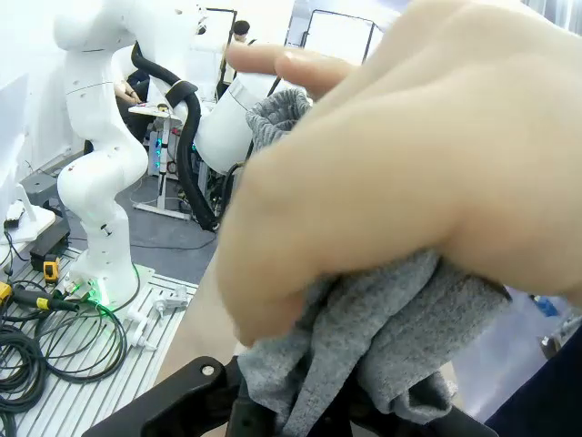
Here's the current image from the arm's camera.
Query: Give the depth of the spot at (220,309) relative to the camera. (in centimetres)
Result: Around 64.6 cm
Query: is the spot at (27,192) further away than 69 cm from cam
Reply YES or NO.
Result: YES
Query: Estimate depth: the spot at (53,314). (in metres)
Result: Around 0.630 m
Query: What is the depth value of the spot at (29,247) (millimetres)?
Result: Around 746 mm
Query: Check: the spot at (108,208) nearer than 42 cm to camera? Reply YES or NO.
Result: NO
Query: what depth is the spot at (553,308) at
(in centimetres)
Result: Around 254.8 cm
